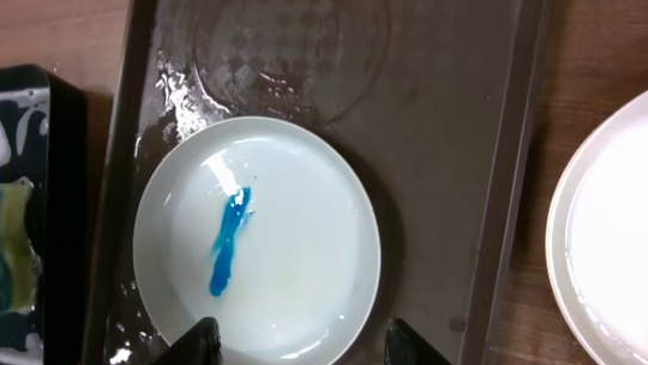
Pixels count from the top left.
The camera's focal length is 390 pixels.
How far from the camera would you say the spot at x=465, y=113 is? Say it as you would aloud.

Ten inches

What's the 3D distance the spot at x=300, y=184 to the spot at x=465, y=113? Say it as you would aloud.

Five inches

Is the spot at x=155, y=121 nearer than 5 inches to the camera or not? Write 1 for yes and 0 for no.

0

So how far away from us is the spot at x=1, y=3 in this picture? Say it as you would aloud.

Fifteen inches

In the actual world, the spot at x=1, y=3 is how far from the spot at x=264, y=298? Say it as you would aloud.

Sixteen inches

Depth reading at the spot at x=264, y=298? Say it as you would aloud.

Eleven inches

